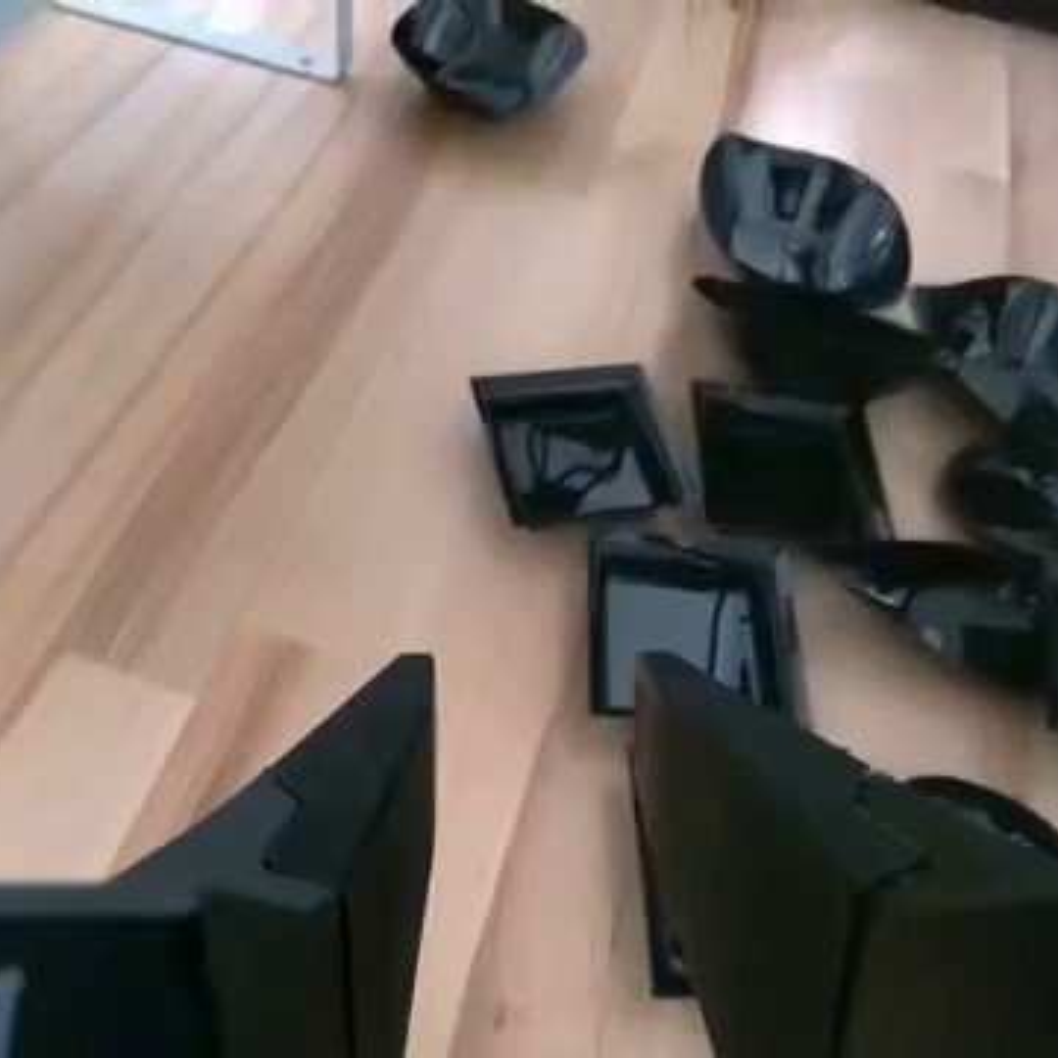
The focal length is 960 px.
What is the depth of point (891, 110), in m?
0.47
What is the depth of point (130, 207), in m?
0.38
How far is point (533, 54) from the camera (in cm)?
44.4
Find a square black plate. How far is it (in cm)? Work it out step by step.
Position in the image: (574, 436)
Edges: (494, 466), (653, 421)
Size in pixels = sqrt((653 - 494)**2 + (466 - 421)**2) = 165 px
Physical size ~ 5.8 cm
Distance from the camera = focal length * physical size / size in pixels = 960 * 5.8 / 165 = 33.7 cm
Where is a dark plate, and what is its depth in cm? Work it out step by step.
Position in the image: (803, 218)
Edges: (701, 194), (909, 247)
Size in pixels = sqrt((909 - 701)**2 + (247 - 194)**2) = 215 px
Physical size ~ 8.3 cm
Distance from the camera = focal length * physical size / size in pixels = 960 * 8.3 / 215 = 37.1 cm
